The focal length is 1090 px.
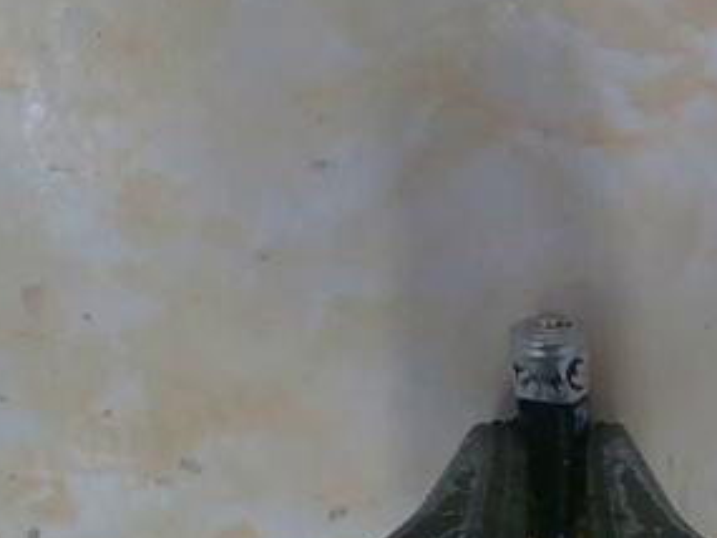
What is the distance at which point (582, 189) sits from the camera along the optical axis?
0.138 metres

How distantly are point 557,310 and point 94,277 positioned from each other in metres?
0.063

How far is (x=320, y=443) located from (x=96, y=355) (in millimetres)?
33

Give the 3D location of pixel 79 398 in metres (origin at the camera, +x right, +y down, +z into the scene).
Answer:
(-0.038, 0.018, 0.164)

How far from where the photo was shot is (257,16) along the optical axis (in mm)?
142

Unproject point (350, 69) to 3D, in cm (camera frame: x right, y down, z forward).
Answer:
(0.0, -2.5, 14.1)

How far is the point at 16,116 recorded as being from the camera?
0.154 m

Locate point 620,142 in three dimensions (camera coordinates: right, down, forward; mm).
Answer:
(33, -16, 136)

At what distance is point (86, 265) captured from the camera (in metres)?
0.158

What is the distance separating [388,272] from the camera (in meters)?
0.148

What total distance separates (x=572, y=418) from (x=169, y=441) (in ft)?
0.193

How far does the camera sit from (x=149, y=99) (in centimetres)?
14.9

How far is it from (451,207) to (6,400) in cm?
7.1

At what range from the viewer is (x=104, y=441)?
16.5cm

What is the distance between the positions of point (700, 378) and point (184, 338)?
71mm

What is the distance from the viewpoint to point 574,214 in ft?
0.458

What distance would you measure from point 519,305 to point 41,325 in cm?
6.7

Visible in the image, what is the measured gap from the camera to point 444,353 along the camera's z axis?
0.149m
